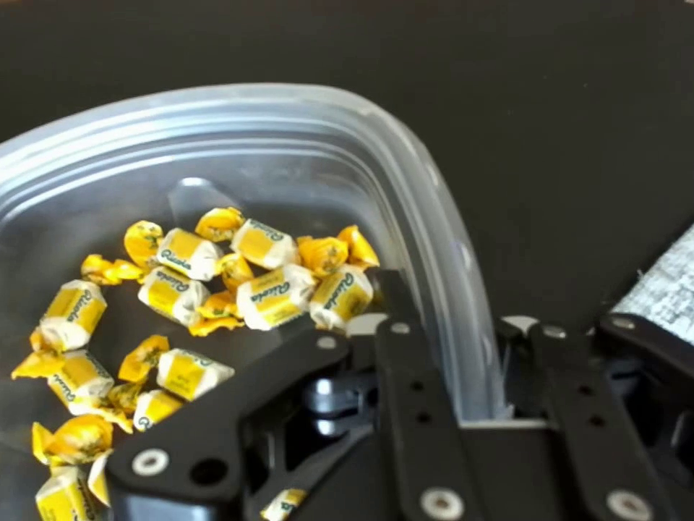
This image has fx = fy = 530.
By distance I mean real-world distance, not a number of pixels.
distance pixel (580, 159) to pixel (423, 490) - 7.7 inches
farther from camera (pixel (423, 490) vs pixel (169, 260)) - pixel (169, 260)
camera-nearest of pixel (464, 359) and pixel (557, 123) - pixel (464, 359)
camera-to-pixel (580, 159) distance - 9.1 inches
camera range to pixel (103, 33) - 10.6 inches
